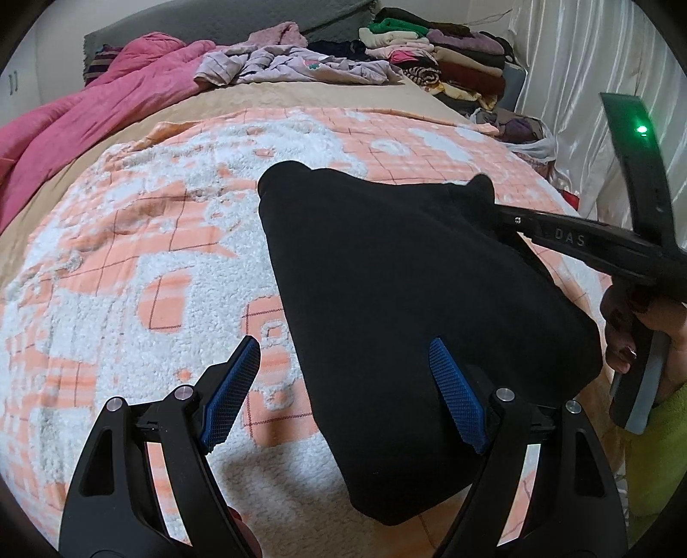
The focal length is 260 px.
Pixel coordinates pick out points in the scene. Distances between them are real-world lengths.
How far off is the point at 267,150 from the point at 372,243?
0.26 meters

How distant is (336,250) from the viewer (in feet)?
0.47

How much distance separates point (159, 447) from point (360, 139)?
0.44 m

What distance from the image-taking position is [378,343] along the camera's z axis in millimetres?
115

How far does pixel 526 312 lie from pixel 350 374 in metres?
0.11

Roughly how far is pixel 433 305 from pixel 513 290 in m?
0.06

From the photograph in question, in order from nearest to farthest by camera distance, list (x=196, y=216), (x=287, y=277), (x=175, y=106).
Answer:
(x=287, y=277)
(x=196, y=216)
(x=175, y=106)

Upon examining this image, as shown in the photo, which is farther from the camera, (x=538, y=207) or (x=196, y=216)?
(x=538, y=207)

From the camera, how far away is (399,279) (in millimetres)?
135

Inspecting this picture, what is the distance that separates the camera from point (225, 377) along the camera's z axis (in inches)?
3.19

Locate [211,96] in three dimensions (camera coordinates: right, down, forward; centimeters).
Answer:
(-37.3, -50.1, 55.3)

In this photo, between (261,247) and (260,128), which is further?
(260,128)

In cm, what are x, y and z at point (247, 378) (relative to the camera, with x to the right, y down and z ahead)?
(-3.9, 4.2, 9.6)

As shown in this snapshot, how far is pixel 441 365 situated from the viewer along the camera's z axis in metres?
0.10

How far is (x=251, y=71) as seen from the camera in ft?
2.10

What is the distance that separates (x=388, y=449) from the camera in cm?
9.0

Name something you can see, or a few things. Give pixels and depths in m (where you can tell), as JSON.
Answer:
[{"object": "rumpled pink quilt", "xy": [86, 116]}, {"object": "fluffy orange-and-white checked blanket", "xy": [129, 266], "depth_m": 0.181}, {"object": "white curtain", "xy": [571, 86]}, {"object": "black garment", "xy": [408, 279], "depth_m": 0.135}]

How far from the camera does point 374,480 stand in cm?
8.6
